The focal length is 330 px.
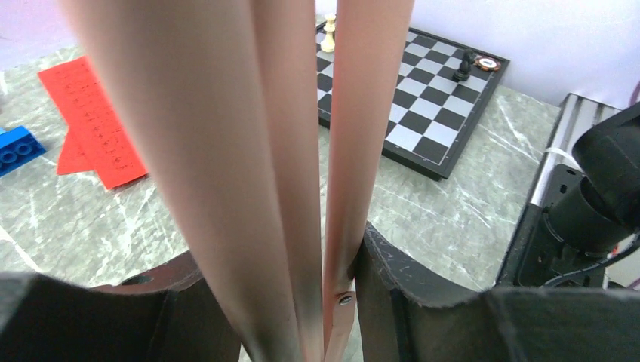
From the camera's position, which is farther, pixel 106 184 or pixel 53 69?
pixel 53 69

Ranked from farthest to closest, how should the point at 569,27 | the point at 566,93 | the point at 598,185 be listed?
the point at 566,93 > the point at 569,27 > the point at 598,185

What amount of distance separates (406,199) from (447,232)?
5.6cm

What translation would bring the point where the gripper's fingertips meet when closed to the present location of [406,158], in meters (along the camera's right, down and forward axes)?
(0.109, -0.046, 0.235)

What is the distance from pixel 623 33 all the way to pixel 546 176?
0.24 metres

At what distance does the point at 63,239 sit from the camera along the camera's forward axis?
1.044 ft

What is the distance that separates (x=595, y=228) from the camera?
0.30m

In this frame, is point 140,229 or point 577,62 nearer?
point 140,229

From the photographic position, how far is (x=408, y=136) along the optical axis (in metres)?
0.41

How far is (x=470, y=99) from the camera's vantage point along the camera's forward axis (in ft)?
1.52

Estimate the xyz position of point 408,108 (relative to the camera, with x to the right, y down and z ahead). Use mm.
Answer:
(122, -101, 442)

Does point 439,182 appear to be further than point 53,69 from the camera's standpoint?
No

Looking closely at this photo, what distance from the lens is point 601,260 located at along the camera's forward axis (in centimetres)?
32.2

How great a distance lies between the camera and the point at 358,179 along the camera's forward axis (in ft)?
0.30

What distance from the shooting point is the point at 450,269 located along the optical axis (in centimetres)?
32.0

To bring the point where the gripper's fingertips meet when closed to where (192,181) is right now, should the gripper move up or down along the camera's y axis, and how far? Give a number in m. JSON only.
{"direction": "up", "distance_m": 0.018}

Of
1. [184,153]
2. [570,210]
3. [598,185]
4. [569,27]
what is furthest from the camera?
[569,27]

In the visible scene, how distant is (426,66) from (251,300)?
20.54 inches

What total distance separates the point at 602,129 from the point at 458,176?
14.9cm

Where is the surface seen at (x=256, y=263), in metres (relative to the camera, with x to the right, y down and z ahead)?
(-0.013, 0.016, 0.065)

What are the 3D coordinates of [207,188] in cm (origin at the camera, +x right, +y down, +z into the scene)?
(-1.7, 0.1, 5.0)

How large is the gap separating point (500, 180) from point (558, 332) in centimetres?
41.8

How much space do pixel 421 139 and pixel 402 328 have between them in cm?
37.2

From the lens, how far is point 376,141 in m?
0.08

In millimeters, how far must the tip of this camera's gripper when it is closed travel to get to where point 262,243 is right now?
87

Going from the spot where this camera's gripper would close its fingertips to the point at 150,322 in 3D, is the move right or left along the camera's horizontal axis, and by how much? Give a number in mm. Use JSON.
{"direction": "left", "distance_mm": 22}

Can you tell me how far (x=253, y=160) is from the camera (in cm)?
5.2
